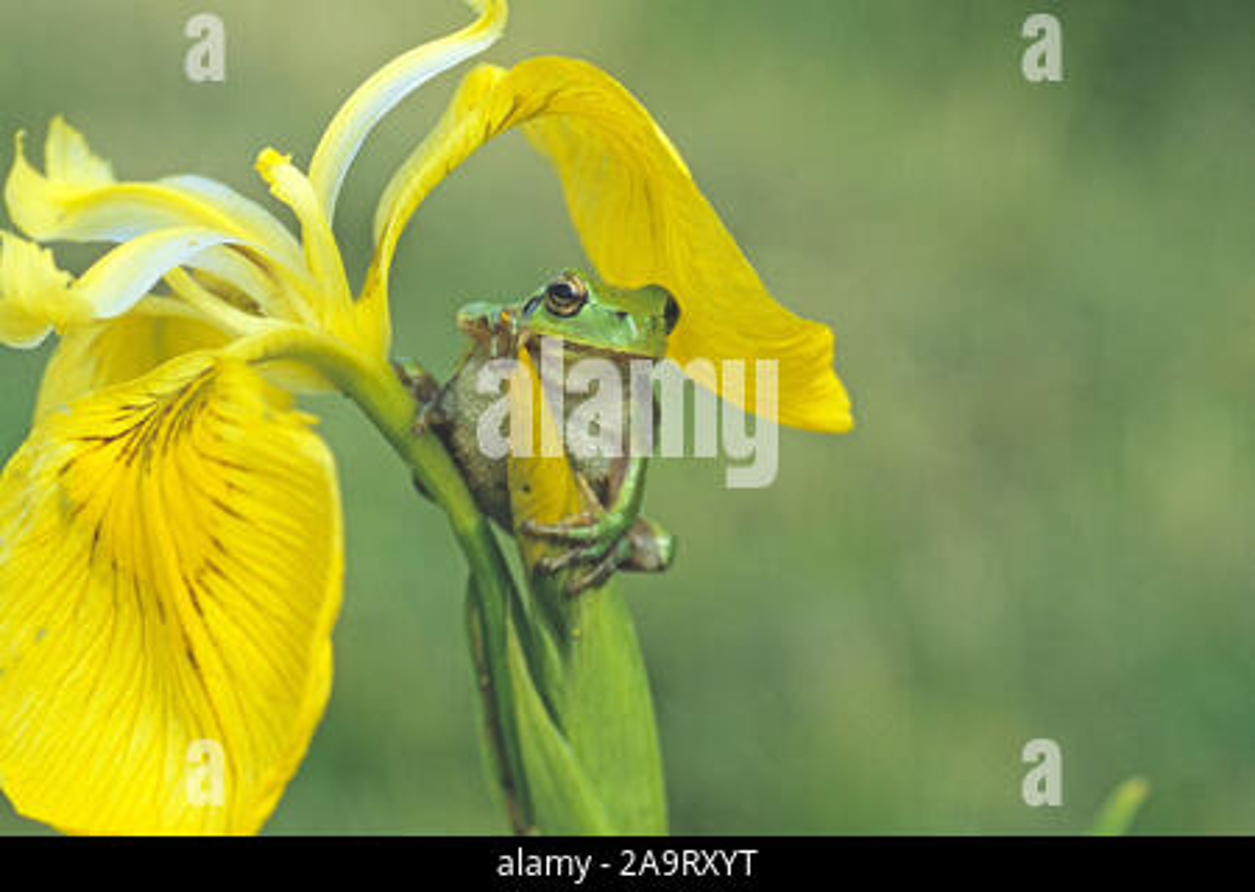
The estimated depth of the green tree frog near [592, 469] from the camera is 200 mm.
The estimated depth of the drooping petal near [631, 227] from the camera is 223 mm.
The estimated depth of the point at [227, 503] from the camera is 193 mm.
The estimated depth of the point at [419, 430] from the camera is 199 mm.
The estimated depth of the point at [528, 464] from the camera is 200 mm.
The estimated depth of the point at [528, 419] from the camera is 201 mm.
